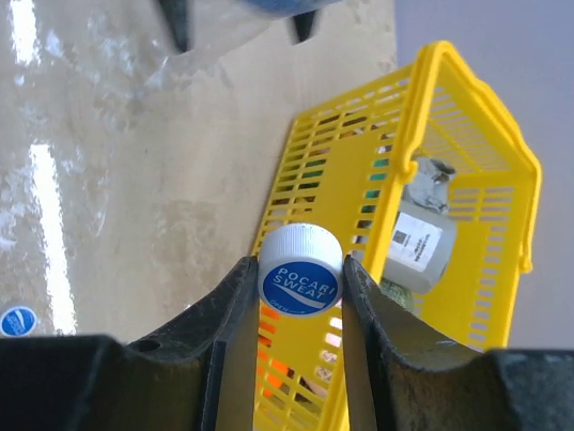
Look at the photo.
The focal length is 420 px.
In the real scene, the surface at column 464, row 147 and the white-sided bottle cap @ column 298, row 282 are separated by 51.6 cm, point to point.
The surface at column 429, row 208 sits 58.5 cm from the camera.
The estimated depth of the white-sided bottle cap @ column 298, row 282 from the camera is 13.5 cm.
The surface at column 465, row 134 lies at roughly 54.3 cm from the camera.
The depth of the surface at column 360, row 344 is 7.6 cm.
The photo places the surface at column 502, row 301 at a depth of 55.7 cm.
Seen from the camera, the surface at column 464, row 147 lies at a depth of 57.4 cm.
